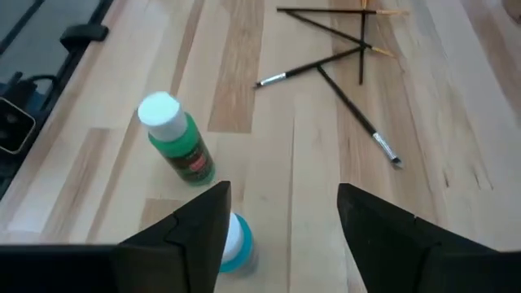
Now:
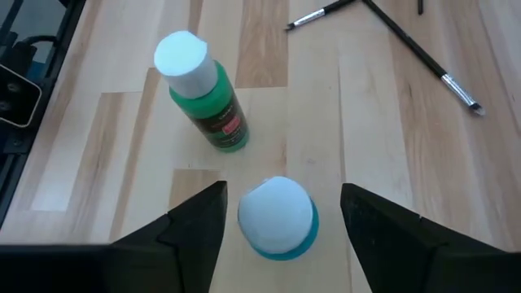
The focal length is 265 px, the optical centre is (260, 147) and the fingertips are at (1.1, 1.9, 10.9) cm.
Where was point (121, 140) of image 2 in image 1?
[102, 170]
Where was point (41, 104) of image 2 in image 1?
[33, 134]
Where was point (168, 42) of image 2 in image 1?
[150, 100]
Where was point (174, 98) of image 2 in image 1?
[151, 141]
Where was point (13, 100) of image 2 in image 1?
[9, 129]
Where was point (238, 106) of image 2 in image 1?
[205, 148]
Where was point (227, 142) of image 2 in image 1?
[194, 178]
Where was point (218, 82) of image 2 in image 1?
[187, 130]
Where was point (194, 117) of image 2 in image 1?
[167, 156]
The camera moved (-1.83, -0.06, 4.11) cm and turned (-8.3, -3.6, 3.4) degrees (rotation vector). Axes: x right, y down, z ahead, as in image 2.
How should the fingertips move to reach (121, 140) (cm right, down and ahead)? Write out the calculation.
In image 1: (102, 170)
Lens distortion: small
Corrected for the turn = (102, 170) rotated by (8.3, 3.6, -3.4) degrees = (125, 140)
Parallax in x = 125 - 121 = 4 px, too small to triangulate
Estimated depth ≈ 23.2 cm
Right of the camera ≈ -12.3 cm
Down from the camera ≈ -0.7 cm
Offset = (right, down, depth) - fingertips = (-12.3, -0.7, 23.2) - (1.1, 1.9, 10.9) = (-13.4, -2.6, 12.3) cm
Between the fingers? no
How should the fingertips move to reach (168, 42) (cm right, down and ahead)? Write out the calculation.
In image 1: (150, 100)
Lens distortion: small
Corrected for the turn = (150, 100) rotated by (8.3, 3.6, -3.4) degrees = (162, 67)
Parallax in y = 67 - 42 = 25 px
Pixels from centre = 67 - 147 = -80 px
Depth = (focal length · move down - pixels from centre · move ahead) / parallax = (265 · (-0.06) - (-80) · 4.11) / 25 = (-15.9 - (-328.8)) / 25 = 312.9 / 25 = 12.5 cm
Right of the camera = (x - centre x) · depth / focal length = (168 - 260) · 12.5 / 265 = -4.3 cm
Down from the camera = (y - centre y) · depth / focal length = (42 - 147) · 12.5 / 265 = -5.0 cm
Offset = (right, down, depth) - fingertips = (-4.3, -5.0, 12.5) - (1.1, 1.9, 10.9) = (-5.4, -6.9, 1.6) cm
Between the fingers? no
